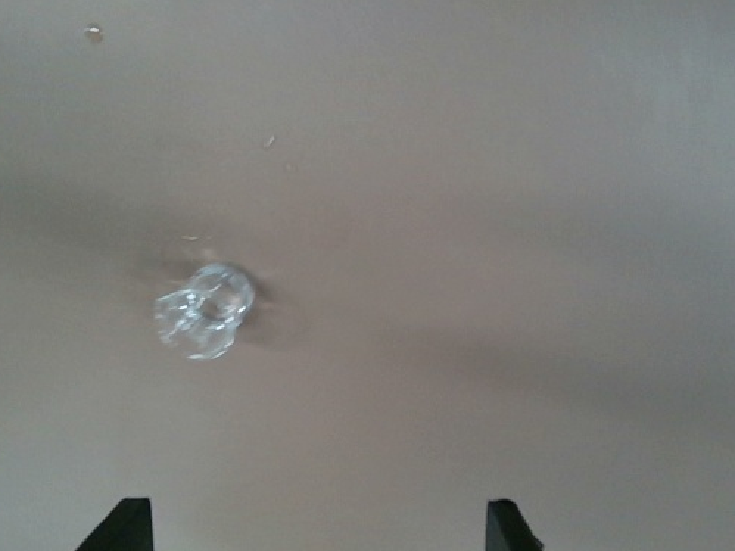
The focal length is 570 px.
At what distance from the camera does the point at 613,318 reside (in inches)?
15.49

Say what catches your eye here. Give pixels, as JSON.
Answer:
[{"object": "glass", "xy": [204, 308]}]

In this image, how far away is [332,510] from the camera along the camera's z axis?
0.469m

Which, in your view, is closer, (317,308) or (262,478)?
(317,308)

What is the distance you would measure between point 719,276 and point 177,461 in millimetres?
429

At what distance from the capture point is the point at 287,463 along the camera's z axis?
1.493 ft

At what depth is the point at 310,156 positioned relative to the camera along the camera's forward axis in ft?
1.209

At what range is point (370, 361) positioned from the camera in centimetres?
41.8

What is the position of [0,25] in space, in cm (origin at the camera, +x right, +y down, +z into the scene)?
(-22.6, -15.3, 35.4)

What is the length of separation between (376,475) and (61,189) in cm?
31.5

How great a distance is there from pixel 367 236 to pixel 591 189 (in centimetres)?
14.6

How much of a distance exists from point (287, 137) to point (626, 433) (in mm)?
327

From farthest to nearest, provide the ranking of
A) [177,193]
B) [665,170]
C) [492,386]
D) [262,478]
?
[262,478], [492,386], [177,193], [665,170]

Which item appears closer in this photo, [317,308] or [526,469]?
[317,308]

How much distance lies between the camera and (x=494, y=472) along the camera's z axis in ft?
1.460

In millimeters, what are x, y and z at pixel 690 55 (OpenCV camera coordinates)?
(186, -126, 334)

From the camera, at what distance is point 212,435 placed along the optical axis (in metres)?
0.451

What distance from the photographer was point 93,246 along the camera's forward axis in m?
0.401
